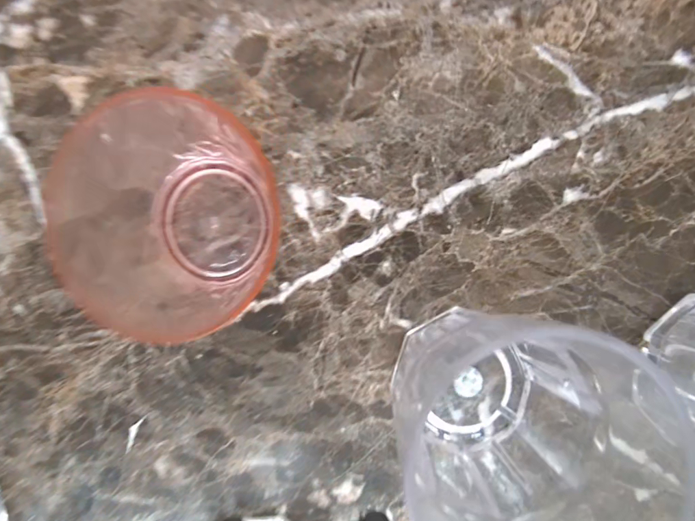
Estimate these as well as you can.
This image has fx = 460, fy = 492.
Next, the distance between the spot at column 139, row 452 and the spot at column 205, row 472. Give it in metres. About 0.035 metres apart.
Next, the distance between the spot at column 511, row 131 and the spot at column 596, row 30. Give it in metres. About 0.055 metres apart.
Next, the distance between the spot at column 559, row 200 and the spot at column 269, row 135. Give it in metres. About 0.137 metres apart.
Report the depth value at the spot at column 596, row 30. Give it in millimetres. 221 millimetres or so.
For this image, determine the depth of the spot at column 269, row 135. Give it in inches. 8.4 inches, roughly.
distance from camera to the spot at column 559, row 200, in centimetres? Close to 22.4 centimetres.
